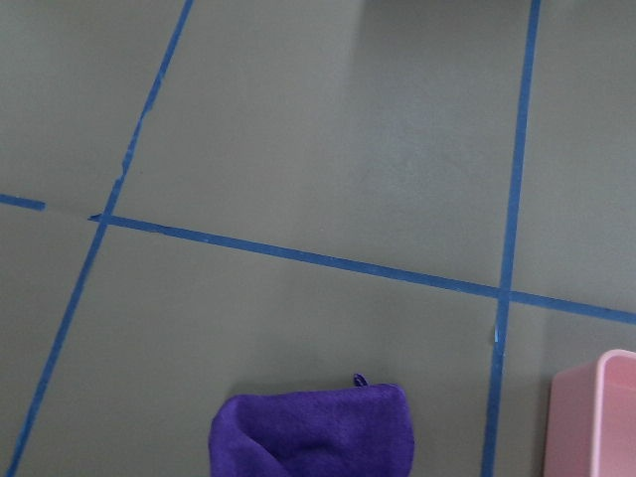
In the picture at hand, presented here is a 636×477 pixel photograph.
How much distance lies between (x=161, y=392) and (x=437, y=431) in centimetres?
24.7

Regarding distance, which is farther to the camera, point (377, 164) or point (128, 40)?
point (128, 40)

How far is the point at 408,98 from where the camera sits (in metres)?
0.494

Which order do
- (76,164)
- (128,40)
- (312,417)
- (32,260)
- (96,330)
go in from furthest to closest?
(128,40) > (76,164) > (32,260) > (96,330) > (312,417)

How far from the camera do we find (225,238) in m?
0.462

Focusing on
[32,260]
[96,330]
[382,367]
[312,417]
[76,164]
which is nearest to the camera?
[312,417]

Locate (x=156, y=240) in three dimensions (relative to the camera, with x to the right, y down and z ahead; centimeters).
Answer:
(-16.5, 0.4, 46.7)

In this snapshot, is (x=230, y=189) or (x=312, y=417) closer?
(x=312, y=417)

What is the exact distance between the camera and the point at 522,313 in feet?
1.353

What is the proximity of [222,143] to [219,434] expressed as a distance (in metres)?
0.292

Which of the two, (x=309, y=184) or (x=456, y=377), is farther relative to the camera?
(x=309, y=184)

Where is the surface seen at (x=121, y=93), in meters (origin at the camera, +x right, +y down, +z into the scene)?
(-0.228, -0.165, 0.530)

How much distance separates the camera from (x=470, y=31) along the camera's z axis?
514mm

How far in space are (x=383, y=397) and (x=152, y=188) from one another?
313 mm

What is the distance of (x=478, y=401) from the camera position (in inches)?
15.48

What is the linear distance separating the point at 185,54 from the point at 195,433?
0.414m

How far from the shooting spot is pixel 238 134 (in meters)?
0.499

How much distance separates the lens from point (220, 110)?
1.676 feet

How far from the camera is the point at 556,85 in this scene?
483 mm

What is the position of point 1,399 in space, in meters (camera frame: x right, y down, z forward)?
(-0.299, 0.153, 0.430)

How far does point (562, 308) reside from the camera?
41.1 cm

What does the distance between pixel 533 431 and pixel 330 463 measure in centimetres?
17.1

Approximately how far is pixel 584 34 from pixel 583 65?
0.134ft
